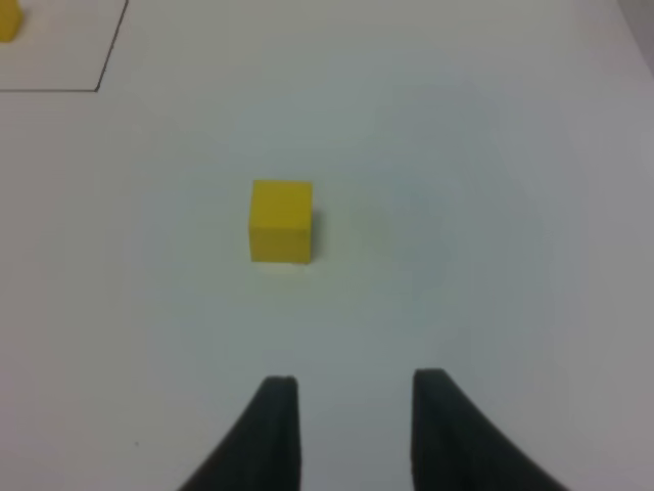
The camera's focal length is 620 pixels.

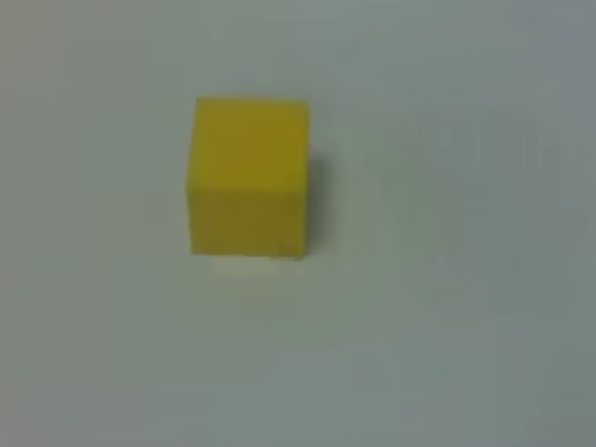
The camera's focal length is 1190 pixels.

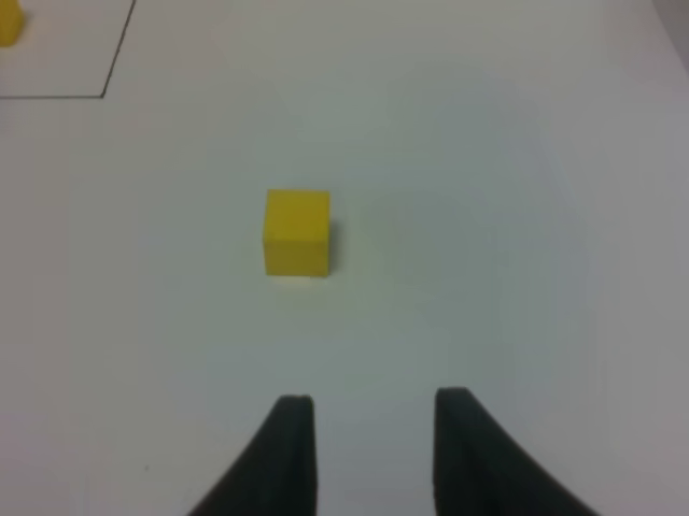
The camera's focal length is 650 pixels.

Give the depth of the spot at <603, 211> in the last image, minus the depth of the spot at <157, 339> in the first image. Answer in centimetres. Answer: 8.6 cm
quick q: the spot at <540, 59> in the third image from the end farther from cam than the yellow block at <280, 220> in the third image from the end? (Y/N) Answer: Y
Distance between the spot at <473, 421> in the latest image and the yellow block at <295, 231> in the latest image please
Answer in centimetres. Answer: ~29.8 cm
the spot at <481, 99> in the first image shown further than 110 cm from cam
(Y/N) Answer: N
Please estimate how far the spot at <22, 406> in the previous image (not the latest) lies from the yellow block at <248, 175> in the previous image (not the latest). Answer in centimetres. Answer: ~10.3 cm
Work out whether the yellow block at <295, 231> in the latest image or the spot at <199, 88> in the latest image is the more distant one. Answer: the spot at <199, 88> in the latest image
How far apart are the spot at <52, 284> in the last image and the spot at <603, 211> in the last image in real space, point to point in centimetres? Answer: ~37.1 cm
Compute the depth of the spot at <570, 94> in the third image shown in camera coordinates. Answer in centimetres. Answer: ~54.3 cm
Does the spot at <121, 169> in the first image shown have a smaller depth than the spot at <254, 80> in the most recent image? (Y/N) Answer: Y
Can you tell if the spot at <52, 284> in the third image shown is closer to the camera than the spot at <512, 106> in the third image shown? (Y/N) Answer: Y
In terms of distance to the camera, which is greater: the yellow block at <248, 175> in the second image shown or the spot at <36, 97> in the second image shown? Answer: the spot at <36, 97> in the second image shown
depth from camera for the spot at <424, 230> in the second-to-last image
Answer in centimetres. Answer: ~43.1 cm
